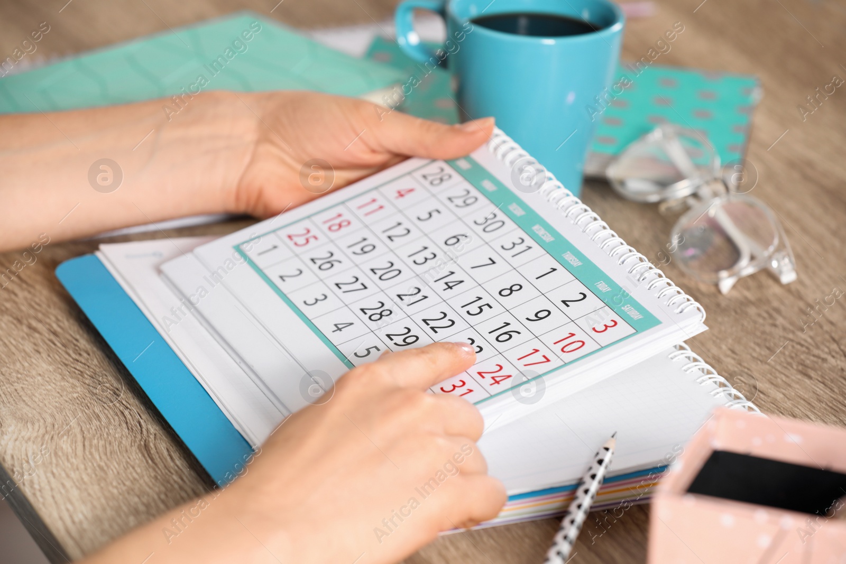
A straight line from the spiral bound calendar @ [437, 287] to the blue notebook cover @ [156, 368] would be 12.1 cm long.
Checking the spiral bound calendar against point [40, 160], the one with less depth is the spiral bound calendar.
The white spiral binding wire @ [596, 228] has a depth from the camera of 44.5 cm.
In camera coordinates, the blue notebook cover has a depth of 42.2 cm.
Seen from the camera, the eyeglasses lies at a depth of 51.0 cm.
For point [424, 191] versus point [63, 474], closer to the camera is point [63, 474].
